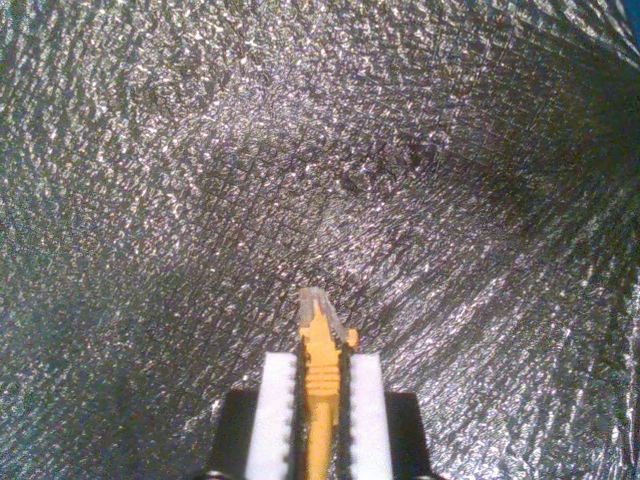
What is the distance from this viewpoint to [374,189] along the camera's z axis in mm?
334

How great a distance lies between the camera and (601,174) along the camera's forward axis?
340mm

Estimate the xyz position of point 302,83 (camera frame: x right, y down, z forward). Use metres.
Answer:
(-0.013, -0.084, 0.330)

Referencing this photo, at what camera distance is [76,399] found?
32.3 centimetres

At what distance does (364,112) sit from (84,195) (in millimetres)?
156

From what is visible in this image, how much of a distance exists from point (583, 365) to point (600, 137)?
0.413 feet

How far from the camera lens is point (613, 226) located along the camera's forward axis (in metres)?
0.340

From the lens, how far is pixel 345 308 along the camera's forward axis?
1.086ft

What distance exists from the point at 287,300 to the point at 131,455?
0.115 m

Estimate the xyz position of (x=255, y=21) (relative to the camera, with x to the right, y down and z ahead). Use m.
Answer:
(-0.038, -0.115, 0.324)

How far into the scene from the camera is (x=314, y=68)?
0.330 metres

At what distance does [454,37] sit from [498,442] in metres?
0.221

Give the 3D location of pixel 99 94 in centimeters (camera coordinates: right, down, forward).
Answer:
(-11.9, -7.5, 32.2)

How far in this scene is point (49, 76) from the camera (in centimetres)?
31.9

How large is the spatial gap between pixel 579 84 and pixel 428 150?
9.1cm

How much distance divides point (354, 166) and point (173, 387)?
153 millimetres

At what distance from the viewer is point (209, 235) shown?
12.91 inches

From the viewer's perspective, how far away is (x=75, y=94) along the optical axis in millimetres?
321
